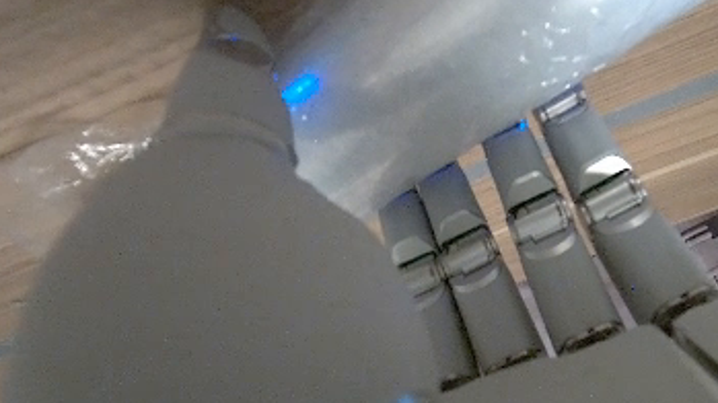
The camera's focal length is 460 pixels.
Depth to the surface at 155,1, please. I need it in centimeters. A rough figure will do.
12
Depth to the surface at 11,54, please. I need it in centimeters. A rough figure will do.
13
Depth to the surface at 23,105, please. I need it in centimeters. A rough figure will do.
14
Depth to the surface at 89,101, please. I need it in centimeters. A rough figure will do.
14
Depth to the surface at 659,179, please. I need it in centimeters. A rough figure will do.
30
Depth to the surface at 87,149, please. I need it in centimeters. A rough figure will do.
16
